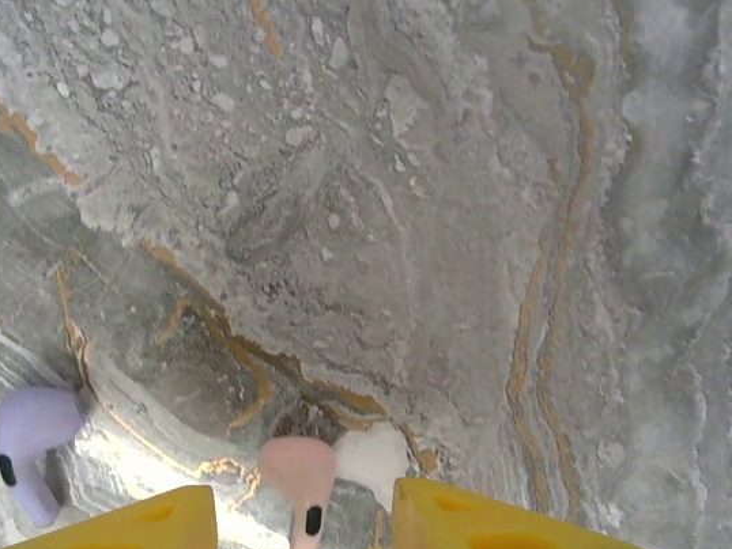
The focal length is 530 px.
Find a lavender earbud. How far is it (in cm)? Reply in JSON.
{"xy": [31, 447], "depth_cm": 10.5}
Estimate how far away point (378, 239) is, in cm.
10.9
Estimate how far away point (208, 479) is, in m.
0.119
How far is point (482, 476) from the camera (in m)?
0.119
